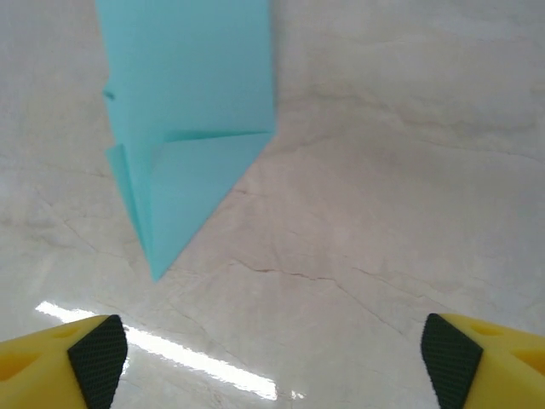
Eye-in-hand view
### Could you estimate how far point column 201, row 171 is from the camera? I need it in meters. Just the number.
0.226

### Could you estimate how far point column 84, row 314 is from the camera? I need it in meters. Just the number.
0.226

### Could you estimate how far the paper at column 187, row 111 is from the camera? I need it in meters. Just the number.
0.218

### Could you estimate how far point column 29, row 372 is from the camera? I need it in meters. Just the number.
0.062

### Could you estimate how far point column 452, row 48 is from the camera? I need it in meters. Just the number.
0.226

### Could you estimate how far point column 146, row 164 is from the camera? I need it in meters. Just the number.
0.222

